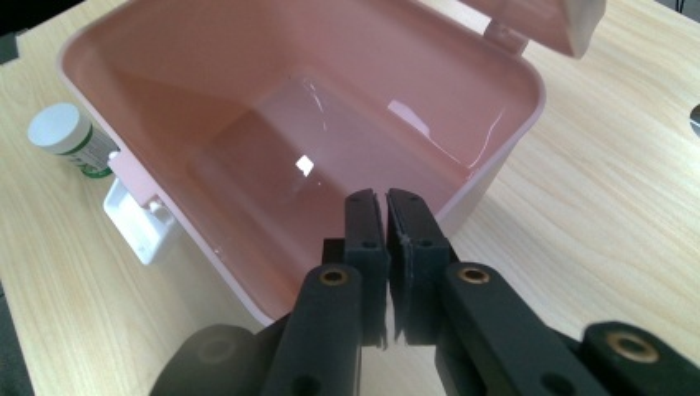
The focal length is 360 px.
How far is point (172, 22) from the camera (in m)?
0.229
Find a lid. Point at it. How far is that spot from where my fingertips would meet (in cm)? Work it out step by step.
Where the fingertips would meet: at (377, 218), depth: about 11.2 cm
Lid: at (60, 127), depth: about 27.1 cm
Ahead = object depth - fingertip depth = 27.1 - 11.2 = 15.9 cm
Right of the fingertips: about -22.9 cm
Down from the fingertips: about -6.0 cm
Straight-line distance = sqrt(ahead^2 + right^2 + down^2) = sqrt(15.9^2 + (-22.9)^2 + (-6.0)^2) = 28.5 cm
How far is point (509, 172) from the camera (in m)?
0.276
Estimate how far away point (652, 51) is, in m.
0.307
